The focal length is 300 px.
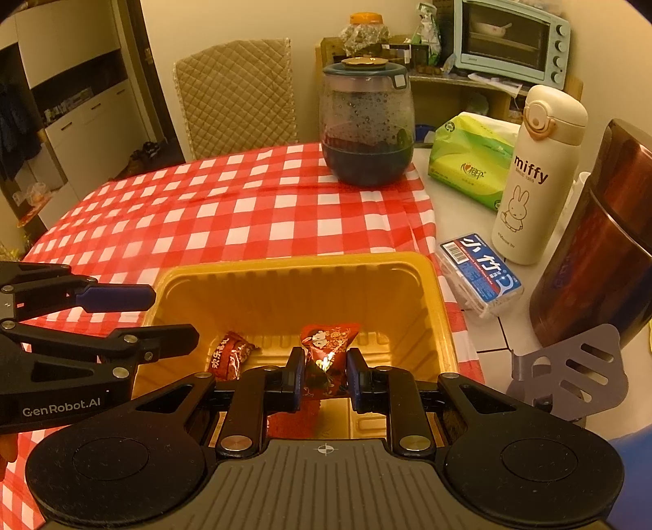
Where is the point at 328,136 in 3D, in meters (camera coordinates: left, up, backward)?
(-0.005, 0.183, -0.356)

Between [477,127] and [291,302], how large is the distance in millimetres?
323

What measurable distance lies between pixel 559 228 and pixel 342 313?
0.315 metres

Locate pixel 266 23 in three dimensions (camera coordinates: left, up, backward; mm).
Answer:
(222, 995, -843)

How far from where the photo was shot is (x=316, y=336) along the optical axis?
148mm

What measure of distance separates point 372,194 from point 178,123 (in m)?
1.253

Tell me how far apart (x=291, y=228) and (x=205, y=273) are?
148 mm

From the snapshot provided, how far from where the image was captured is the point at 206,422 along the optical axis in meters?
0.077

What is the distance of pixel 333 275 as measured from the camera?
0.220 m

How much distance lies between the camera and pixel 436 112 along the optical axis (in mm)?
1085

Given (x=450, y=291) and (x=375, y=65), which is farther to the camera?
(x=375, y=65)

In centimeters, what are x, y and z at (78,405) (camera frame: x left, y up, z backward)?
(8.7, -4.4, -7.5)

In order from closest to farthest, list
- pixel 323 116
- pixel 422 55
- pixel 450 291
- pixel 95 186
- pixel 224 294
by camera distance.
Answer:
pixel 224 294, pixel 450 291, pixel 323 116, pixel 422 55, pixel 95 186

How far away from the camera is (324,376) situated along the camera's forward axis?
5.21 inches

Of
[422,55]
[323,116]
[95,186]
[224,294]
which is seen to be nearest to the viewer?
[224,294]

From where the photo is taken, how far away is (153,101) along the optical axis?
2372 millimetres

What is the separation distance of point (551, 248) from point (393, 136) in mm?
236

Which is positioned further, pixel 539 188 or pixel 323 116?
pixel 323 116

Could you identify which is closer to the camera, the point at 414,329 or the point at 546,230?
the point at 414,329

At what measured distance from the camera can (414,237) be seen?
0.313 metres

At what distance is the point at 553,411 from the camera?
139 mm

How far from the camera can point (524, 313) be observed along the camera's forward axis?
9.73 inches

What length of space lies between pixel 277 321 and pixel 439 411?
0.180 meters
